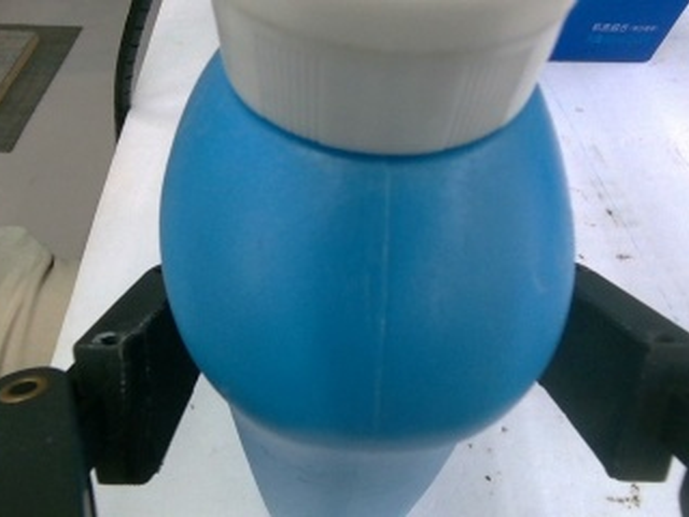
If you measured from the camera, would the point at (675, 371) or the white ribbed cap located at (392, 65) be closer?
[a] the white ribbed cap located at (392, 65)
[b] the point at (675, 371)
[a]
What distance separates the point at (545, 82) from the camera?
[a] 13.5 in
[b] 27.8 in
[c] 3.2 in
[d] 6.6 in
[a]
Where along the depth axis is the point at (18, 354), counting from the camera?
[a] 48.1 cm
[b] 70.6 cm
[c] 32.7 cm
[c]
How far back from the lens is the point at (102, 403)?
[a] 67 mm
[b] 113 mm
[a]
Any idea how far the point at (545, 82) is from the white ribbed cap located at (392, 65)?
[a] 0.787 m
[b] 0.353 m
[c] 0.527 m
[b]
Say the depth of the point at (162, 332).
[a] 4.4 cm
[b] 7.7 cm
[b]
